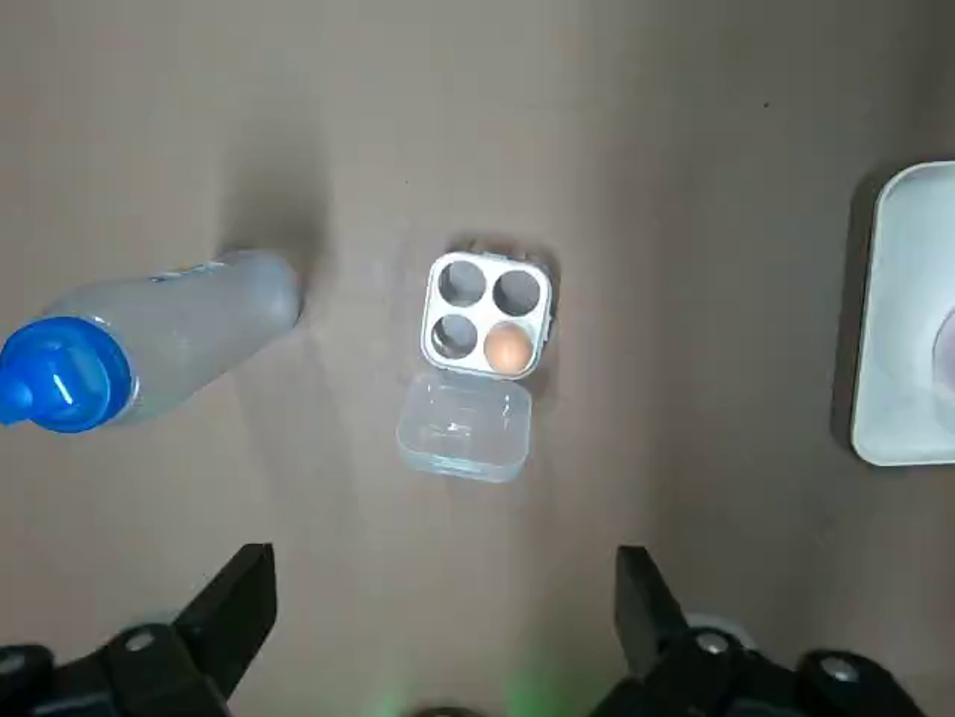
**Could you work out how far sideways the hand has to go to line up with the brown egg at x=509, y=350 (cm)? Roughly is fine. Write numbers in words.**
right by three centimetres

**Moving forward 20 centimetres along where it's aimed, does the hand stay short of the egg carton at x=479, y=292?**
yep

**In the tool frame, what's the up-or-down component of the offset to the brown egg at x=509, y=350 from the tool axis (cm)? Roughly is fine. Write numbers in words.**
up by two centimetres

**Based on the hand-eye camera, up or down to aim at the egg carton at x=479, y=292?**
up

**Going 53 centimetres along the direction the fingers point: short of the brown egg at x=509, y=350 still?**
nope

